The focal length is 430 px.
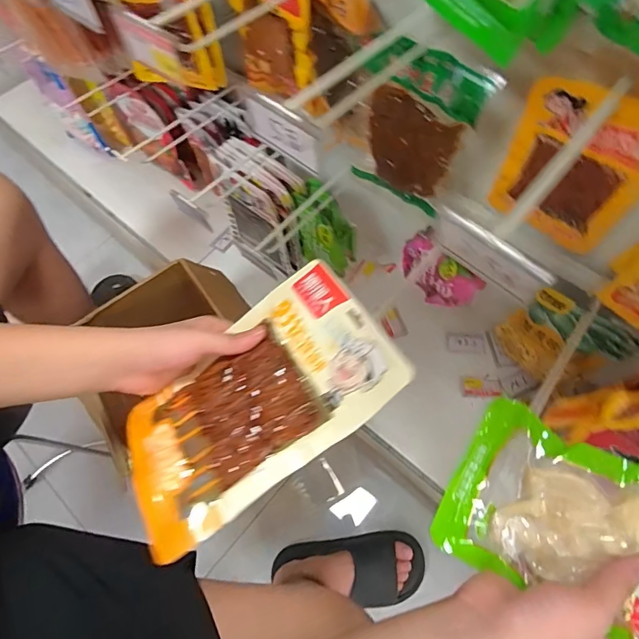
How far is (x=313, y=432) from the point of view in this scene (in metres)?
0.371

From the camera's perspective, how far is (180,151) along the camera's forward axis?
107.3 centimetres

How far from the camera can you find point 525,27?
0.333m

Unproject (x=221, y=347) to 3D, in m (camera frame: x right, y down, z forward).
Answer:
(-0.092, 0.026, 0.415)

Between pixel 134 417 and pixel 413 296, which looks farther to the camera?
pixel 413 296

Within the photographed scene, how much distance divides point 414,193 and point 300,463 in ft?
1.332

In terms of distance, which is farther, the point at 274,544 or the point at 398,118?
the point at 274,544

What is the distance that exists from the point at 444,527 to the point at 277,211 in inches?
22.67

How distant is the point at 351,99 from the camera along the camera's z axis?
14.62 inches

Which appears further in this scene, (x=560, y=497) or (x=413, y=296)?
(x=413, y=296)

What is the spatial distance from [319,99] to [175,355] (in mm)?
501

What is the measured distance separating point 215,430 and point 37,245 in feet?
1.604

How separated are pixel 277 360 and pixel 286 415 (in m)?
0.056

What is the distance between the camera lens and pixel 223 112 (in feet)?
2.815

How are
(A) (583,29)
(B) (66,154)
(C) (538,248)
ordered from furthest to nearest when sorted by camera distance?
(B) (66,154)
(C) (538,248)
(A) (583,29)

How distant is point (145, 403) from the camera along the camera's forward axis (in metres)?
0.457

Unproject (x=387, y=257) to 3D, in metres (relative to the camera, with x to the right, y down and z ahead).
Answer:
(0.163, -0.148, 1.005)

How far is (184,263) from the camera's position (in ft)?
2.410

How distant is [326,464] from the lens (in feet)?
4.992

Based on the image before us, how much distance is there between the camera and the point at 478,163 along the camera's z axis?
638 millimetres

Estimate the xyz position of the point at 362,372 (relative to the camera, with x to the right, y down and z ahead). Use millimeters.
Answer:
(39, 47, 381)

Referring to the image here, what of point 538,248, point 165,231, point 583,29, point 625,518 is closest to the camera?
point 625,518

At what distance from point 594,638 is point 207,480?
0.992ft
